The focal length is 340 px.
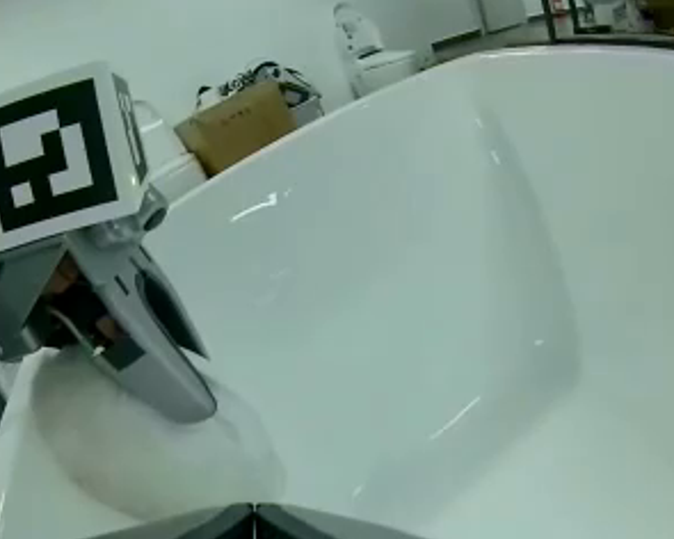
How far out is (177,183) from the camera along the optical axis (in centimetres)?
194.9

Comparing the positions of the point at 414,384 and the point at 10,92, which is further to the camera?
the point at 414,384

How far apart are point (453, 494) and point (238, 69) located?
2.929 m

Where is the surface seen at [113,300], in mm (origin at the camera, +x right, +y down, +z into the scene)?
(-102, 11, 137)

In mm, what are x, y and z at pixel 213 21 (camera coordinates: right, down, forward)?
(-823, -1905, 2298)

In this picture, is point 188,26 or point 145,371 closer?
point 145,371

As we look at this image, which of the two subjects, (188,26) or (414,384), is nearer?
(414,384)

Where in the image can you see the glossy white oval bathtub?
[627,263]

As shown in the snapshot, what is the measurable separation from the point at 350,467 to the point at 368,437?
5.1cm

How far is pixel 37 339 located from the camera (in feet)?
0.453

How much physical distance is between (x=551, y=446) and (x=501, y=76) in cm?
52.8

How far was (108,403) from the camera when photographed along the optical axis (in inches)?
5.98

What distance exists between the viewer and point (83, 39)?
1838 millimetres

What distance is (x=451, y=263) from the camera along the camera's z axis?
0.511 meters

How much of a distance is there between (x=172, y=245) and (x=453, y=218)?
1.258 ft

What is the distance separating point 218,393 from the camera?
0.194 meters

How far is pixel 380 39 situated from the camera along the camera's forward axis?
2.970 metres

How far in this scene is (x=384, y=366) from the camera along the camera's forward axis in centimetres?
47.2

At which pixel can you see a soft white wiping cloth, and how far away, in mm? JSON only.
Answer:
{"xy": [135, 451], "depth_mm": 150}
